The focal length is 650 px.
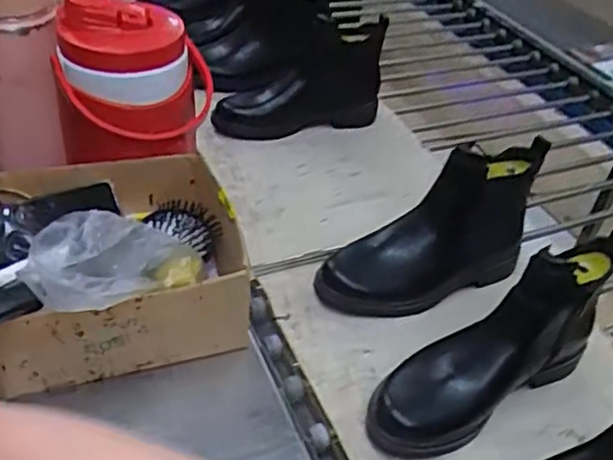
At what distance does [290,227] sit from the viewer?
0.830 metres

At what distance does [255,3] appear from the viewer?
104.4 centimetres

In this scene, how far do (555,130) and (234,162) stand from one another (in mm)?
544

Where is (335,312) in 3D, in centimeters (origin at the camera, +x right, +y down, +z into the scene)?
(3.2, 9.1, 71.6)

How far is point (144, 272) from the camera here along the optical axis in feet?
1.867

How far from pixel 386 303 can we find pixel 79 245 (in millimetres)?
347

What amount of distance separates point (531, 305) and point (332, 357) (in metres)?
0.207

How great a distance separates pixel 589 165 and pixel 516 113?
150mm

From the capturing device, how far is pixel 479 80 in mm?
1194

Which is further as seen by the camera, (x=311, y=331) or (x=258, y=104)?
(x=258, y=104)

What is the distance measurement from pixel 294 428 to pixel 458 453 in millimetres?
156

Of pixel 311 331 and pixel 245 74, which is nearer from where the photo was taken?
pixel 311 331

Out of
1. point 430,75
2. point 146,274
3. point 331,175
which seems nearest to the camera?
point 146,274

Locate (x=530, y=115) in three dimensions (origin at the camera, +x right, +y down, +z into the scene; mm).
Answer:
(381, -194, 1105)

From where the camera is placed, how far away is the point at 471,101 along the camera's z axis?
113.4 centimetres

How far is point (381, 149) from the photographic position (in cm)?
98.6

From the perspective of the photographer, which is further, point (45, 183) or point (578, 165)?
point (578, 165)

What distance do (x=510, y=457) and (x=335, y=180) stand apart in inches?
17.52

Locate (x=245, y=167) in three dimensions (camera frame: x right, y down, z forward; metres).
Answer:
(-0.085, -0.087, 0.905)

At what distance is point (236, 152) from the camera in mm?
927

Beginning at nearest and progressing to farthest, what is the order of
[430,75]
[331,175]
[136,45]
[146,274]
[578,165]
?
1. [146,274]
2. [136,45]
3. [331,175]
4. [578,165]
5. [430,75]

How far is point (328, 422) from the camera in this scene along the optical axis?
0.613 m

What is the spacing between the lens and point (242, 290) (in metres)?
0.574
